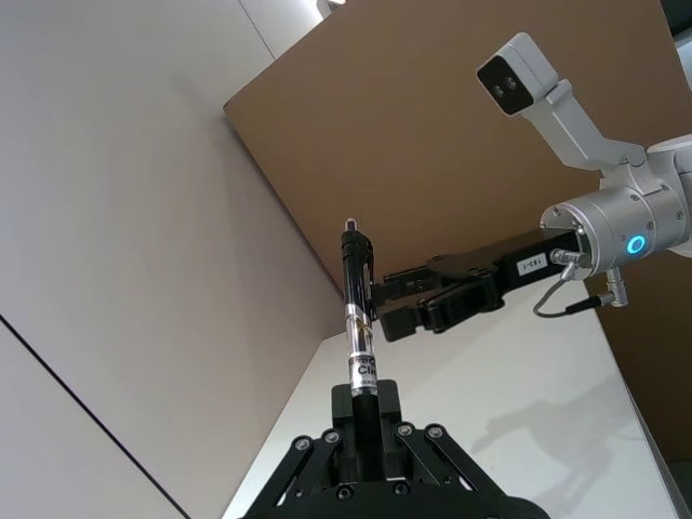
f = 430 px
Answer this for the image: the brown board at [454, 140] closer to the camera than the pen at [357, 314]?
no
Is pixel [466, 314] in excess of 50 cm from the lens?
no
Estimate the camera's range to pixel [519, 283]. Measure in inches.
The depth is 11.1 in.
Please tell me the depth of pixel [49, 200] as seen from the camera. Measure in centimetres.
Estimated at 50.4 cm.
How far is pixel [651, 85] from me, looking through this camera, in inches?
That's 22.7 in.
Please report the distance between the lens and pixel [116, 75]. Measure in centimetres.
Depth: 62.1 cm.
